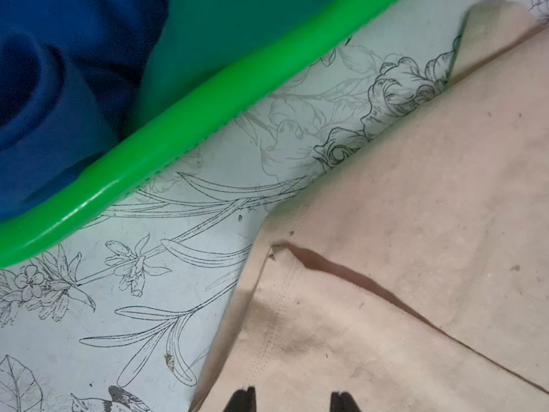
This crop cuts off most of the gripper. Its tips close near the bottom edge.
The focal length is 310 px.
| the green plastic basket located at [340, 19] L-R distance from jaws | 1.7 cm right |
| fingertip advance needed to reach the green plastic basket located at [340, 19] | 7.7 cm |
